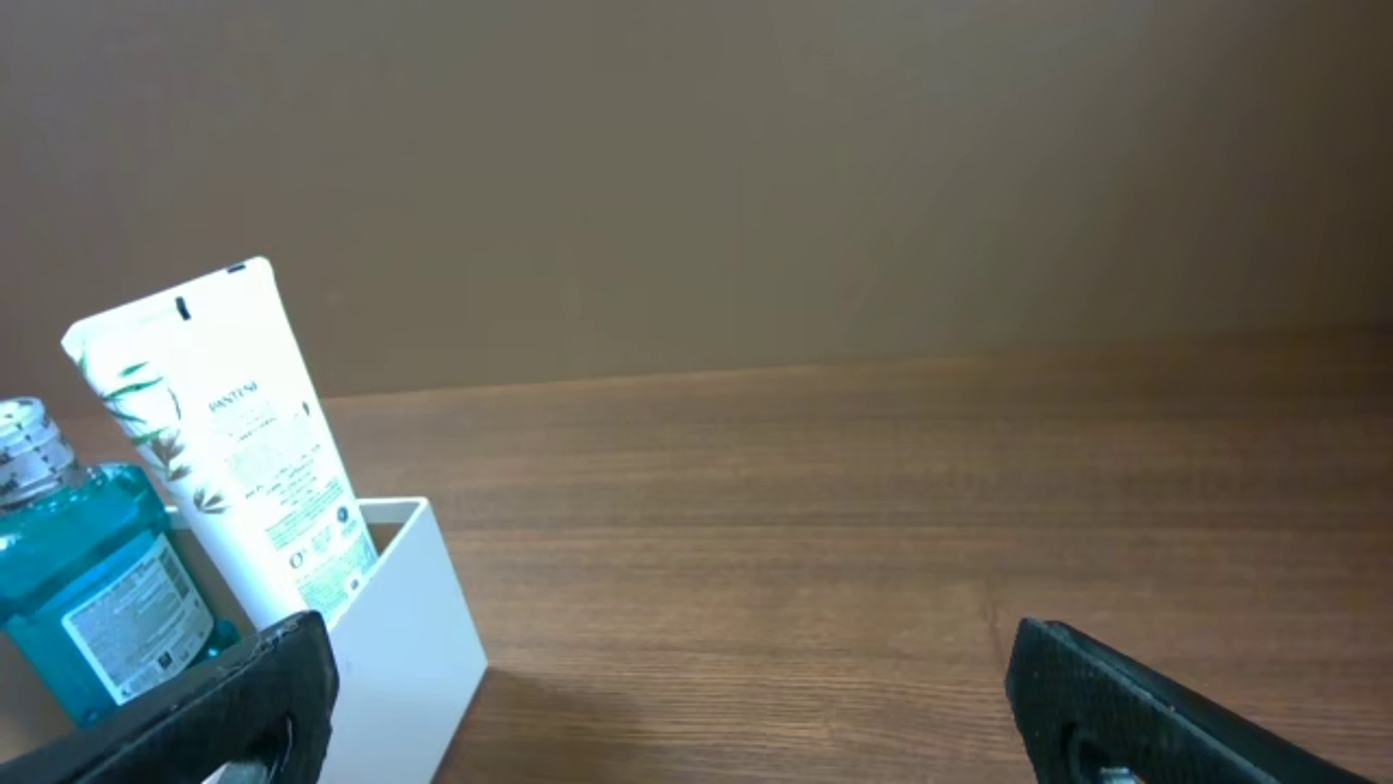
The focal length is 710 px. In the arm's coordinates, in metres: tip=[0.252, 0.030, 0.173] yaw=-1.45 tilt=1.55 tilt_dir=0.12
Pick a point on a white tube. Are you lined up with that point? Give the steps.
White tube: at (229, 436)
Where the gripper would land, going straight down: below the picture
Error right in the picture ~ -0.168 m
Error up in the picture ~ 0.143 m
Picture right, in the arm's axes = (cos(yaw), sin(yaw)) = (cos(-1.45), sin(-1.45)) = (0.121, -0.993)
Picture up, in the arm's axes = (-sin(yaw), cos(yaw)) = (0.993, 0.121)
Move = error right * picture right + error up * picture up = -0.168 * (0.121, -0.993) + 0.143 * (0.993, 0.121) = (0.122, 0.184) m
New position = tip + move = (0.252, 0.030) + (0.122, 0.184) = (0.374, 0.214) m
Length of the move = sqrt(0.122**2 + 0.184**2) = 0.221 m
Lined up (within 0.02 m)? 0.221 >= 0.02, so no
